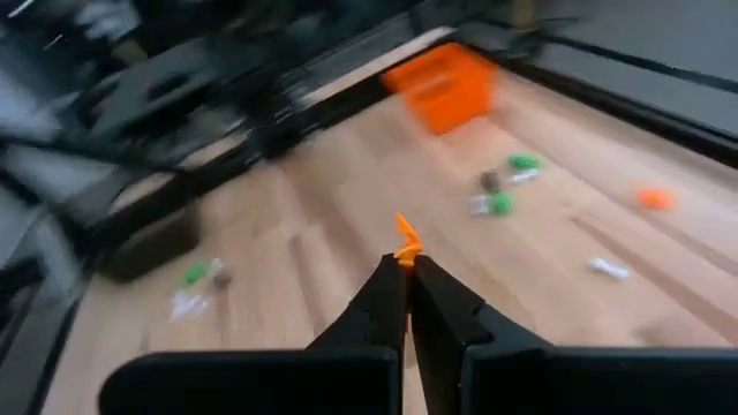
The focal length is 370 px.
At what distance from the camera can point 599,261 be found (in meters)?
0.314

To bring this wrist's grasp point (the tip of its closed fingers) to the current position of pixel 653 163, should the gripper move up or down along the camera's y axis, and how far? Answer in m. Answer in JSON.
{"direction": "up", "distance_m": 0.062}

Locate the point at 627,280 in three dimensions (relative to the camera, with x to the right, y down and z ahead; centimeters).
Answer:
(20.0, 5.8, 29.4)

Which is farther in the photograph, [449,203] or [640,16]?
[640,16]

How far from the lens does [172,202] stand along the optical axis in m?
0.590

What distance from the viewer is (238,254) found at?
19.24 inches

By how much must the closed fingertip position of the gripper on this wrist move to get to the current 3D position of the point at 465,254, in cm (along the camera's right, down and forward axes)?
(7.7, 2.8, 25.7)

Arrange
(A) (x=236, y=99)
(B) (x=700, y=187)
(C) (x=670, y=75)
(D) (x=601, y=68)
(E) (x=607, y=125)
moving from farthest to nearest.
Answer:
1. (D) (x=601, y=68)
2. (C) (x=670, y=75)
3. (A) (x=236, y=99)
4. (E) (x=607, y=125)
5. (B) (x=700, y=187)

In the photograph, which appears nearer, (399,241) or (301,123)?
(399,241)

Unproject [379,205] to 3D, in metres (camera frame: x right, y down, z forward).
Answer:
(0.005, -0.002, 0.463)

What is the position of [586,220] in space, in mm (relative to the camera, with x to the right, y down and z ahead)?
(196, 13, 346)

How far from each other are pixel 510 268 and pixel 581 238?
0.069 metres

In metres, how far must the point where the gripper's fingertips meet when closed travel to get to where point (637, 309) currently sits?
0.256

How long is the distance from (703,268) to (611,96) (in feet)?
0.782

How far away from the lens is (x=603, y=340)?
0.269 metres

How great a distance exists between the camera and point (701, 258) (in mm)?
286

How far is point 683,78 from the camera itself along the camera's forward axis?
168.0 cm

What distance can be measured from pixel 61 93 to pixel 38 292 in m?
2.299

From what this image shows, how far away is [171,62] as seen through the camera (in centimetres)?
112.7

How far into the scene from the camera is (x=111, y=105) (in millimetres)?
1051

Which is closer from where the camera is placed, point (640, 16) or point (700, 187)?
point (700, 187)

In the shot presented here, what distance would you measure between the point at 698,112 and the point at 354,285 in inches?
71.33

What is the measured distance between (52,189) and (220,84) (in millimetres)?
310

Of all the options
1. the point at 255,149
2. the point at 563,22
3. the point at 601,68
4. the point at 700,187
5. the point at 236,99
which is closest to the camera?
the point at 700,187

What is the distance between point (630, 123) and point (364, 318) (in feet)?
1.509

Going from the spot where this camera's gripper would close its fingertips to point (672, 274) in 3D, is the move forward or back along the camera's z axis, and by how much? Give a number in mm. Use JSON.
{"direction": "forward", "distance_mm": 176}

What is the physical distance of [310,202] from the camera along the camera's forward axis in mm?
515
